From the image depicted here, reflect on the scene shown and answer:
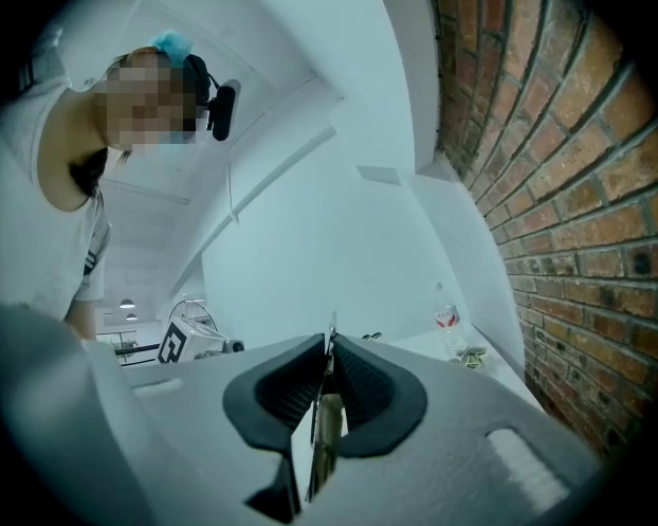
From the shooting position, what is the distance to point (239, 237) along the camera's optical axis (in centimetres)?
142.6

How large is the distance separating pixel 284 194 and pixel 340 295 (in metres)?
0.865

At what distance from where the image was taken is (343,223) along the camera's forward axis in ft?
2.986

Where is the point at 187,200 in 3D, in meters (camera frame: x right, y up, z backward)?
(-2.434, 1.067, -2.132)

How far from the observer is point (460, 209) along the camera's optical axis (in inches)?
20.09

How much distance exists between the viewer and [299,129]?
3.452 feet

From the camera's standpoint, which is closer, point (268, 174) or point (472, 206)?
point (472, 206)

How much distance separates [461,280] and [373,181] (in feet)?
2.184

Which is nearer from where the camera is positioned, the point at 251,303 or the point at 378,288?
the point at 378,288

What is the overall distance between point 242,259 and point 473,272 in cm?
161.4

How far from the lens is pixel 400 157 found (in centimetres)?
60.5

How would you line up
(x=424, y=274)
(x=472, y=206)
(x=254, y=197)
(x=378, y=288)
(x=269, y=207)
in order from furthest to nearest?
(x=254, y=197) → (x=269, y=207) → (x=378, y=288) → (x=424, y=274) → (x=472, y=206)

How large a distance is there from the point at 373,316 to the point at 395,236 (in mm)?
427

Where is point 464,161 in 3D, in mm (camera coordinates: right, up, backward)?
(470, 348, -399)

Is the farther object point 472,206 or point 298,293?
point 298,293

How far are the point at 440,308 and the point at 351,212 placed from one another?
0.681m

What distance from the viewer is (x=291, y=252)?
3.585ft

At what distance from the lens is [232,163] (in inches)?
60.45

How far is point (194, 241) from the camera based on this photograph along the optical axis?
197.0 cm

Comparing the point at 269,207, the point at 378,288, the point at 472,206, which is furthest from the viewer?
the point at 269,207

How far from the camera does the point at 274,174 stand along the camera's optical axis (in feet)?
3.902

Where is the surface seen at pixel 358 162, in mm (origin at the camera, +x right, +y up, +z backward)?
(149, 513, -734)

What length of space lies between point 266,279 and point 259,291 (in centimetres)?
12.9
